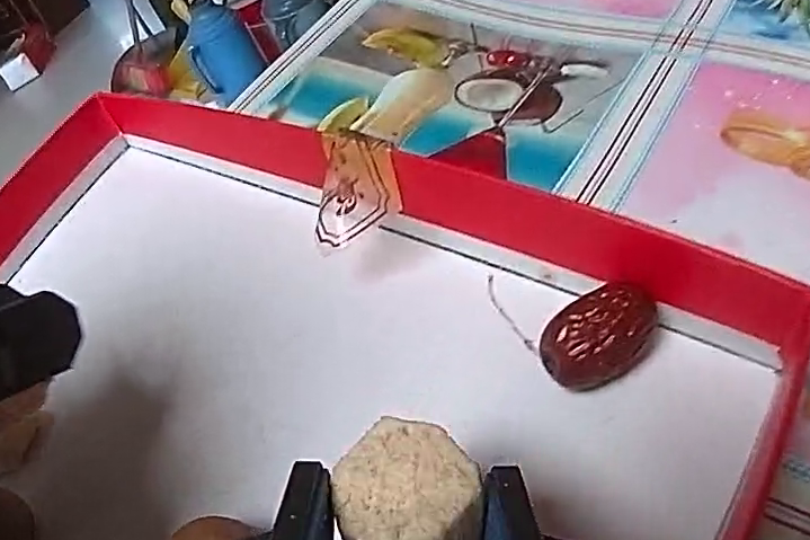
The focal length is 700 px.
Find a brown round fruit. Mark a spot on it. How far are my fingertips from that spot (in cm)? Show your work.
Where the fingertips would meet: pixel (411, 495), depth ≈ 12.9 cm
Brown round fruit: pixel (598, 337), depth ≈ 14.2 cm
Ahead = object depth - fingertip depth = 14.2 - 12.9 = 1.3 cm
Right of the fingertips ≈ 3.9 cm
Down from the fingertips ≈ -2.9 cm
Total distance = √(ahead² + right² + down²) = √(1.3² + 3.9² + (-2.9)²) = 5.0 cm
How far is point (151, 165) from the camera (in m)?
0.252
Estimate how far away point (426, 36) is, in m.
0.265
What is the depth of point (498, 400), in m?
0.155
